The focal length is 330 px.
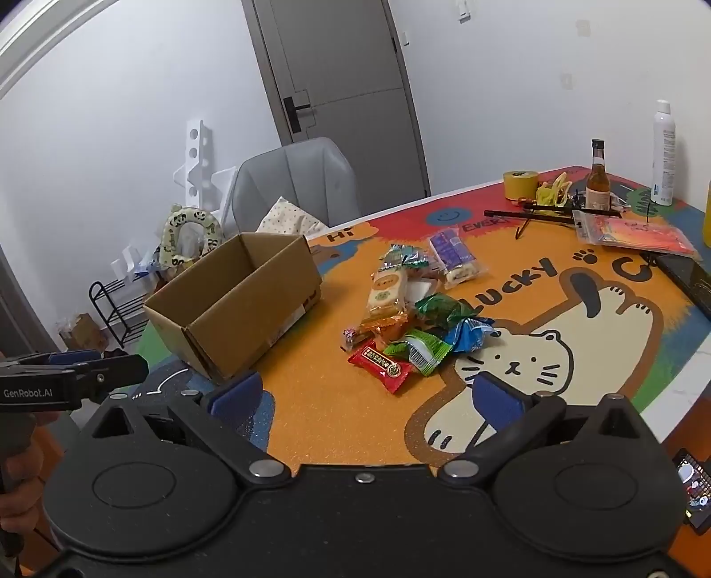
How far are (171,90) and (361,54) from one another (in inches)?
47.17

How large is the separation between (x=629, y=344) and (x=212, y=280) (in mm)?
568

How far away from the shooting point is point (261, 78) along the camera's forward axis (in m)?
1.619

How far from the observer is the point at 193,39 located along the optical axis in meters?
1.358

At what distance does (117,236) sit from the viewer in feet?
5.861

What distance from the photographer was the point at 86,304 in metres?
1.910

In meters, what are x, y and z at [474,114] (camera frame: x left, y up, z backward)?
(-0.507, 0.825, -1.315)

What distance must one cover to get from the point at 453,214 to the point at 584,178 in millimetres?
412

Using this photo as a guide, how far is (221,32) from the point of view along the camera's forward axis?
54.87 inches

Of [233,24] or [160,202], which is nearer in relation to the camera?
[233,24]

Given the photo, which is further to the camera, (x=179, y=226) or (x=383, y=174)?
(x=383, y=174)

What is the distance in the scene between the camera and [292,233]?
1160mm

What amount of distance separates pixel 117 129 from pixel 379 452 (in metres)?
2.312

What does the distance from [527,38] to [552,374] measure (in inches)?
43.77

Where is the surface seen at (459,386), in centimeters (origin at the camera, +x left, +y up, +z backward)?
(-9.0, -8.8, -30.0)

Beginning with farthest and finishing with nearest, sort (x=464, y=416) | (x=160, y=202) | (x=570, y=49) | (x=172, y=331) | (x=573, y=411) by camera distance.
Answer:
(x=160, y=202), (x=570, y=49), (x=172, y=331), (x=464, y=416), (x=573, y=411)

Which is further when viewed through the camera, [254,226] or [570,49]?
[254,226]

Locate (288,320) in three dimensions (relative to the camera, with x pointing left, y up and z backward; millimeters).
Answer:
(100, -35, -429)

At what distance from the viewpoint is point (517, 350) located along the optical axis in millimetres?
315

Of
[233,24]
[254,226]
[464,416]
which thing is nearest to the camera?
[464,416]

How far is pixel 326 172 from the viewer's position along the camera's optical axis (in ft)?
3.799

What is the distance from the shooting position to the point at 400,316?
33.0cm

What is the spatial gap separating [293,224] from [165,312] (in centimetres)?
80.0
